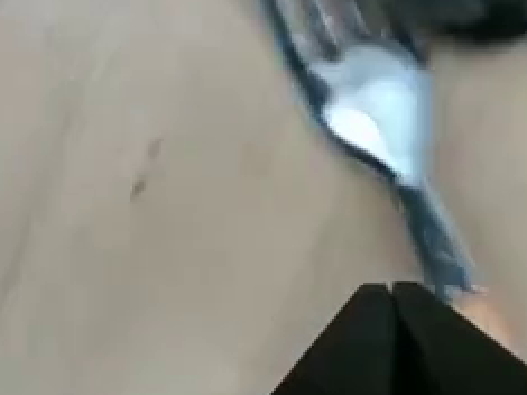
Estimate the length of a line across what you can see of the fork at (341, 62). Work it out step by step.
True span ≈ 2.2 cm
Opposite edges: (295, 83), (405, 34)
Span in pixels = √((405 − 295)² + (83 − 34)²) = 120 px
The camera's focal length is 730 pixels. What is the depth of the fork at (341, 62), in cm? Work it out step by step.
Depth = focal length × true span ÷ span in pixels = 730 × 2.2 ÷ 120 = 13.4 cm
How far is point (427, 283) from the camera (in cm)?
13.4
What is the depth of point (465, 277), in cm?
13.3
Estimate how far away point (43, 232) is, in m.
0.123
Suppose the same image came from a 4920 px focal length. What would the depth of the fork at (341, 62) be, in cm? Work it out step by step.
Depth = focal length × true span ÷ span in pixels = 4920 × 2.2 ÷ 120 = 90.2 cm
